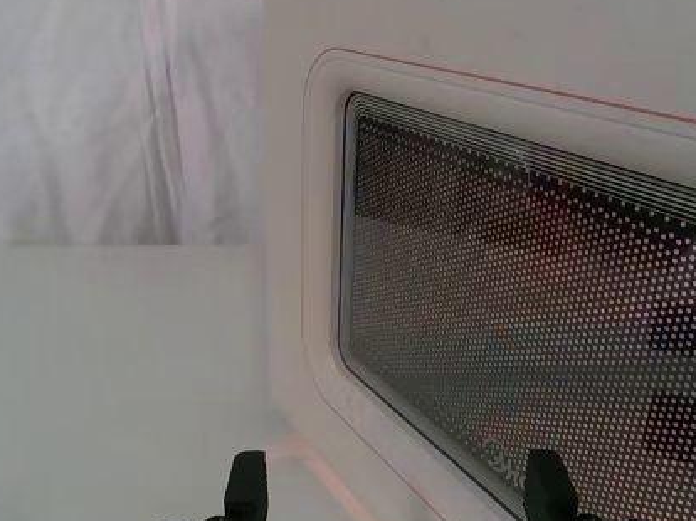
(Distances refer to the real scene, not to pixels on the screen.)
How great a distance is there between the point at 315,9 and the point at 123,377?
278mm

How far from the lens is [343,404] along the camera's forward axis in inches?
12.18

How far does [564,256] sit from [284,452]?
22.5 centimetres

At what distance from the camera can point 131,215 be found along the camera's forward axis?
0.68 m

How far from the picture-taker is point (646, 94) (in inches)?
5.97

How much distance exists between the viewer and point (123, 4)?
1.989 ft

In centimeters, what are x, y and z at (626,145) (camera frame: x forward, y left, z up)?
(16.7, -7.1, 2.9)

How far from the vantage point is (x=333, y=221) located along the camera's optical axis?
0.29 meters

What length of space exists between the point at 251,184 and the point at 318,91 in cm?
42.0

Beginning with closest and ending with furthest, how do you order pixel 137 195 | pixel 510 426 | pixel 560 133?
pixel 560 133 → pixel 510 426 → pixel 137 195

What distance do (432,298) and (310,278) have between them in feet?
0.27

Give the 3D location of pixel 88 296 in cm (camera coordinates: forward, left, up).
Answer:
(53.0, 20.5, -2.8)

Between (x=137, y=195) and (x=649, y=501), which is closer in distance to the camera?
(x=649, y=501)

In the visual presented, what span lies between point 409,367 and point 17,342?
12.79 inches

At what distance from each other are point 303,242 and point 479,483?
5.11 inches

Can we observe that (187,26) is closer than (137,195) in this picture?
Yes

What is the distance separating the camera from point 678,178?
6.37 inches

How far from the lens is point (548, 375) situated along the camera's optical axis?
0.21 m

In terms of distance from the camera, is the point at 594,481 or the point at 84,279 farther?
the point at 84,279

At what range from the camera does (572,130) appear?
176 mm

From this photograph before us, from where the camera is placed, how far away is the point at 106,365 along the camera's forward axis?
1.453 feet

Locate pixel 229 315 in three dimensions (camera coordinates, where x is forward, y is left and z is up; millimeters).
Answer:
(506, 89, -41)

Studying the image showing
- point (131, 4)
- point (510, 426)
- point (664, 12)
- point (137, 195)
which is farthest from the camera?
point (137, 195)
